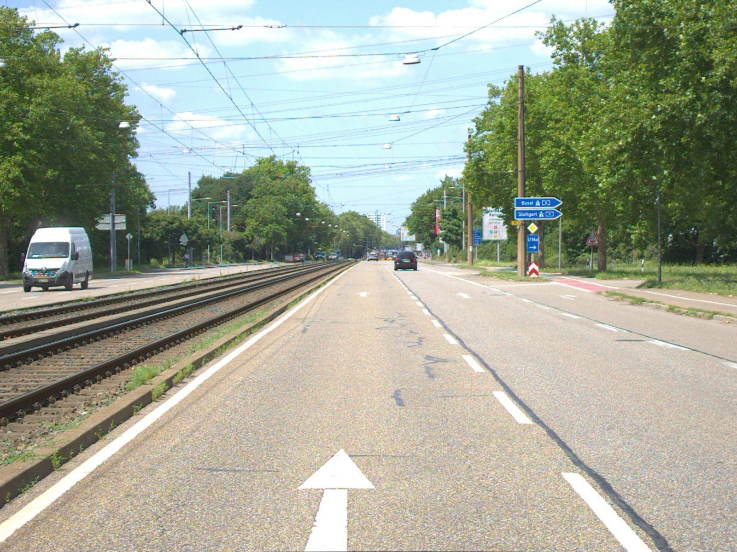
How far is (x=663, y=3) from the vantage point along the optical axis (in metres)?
51.5

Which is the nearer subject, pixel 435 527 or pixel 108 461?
pixel 435 527

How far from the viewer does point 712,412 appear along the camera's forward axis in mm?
15249

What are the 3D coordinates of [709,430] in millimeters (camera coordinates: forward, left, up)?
(13825, -2990, -1347)

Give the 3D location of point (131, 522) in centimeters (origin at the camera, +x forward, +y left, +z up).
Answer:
(889, 133, -138)

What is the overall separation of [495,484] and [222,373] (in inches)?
346

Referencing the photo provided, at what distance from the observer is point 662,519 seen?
29.8 feet

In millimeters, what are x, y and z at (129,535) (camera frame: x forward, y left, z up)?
(8487, 1280, -1384)

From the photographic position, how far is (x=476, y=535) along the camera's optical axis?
8.53m

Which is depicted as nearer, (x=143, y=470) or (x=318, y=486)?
(x=318, y=486)

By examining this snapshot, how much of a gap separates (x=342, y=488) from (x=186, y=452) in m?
2.04

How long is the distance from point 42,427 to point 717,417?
6193 millimetres

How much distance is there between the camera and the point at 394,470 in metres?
11.0

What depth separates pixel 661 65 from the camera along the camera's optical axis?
2287 inches

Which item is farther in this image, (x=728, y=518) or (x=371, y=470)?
(x=371, y=470)

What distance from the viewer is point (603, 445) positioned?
12.7 metres

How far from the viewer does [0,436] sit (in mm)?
12757

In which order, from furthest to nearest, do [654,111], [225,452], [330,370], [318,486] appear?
[654,111], [330,370], [225,452], [318,486]

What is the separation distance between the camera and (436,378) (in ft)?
62.0

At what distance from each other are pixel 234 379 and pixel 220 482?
782 centimetres

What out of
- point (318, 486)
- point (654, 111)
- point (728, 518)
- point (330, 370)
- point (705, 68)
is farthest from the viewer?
point (654, 111)

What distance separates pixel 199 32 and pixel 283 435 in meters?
18.5

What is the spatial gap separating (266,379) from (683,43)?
122ft
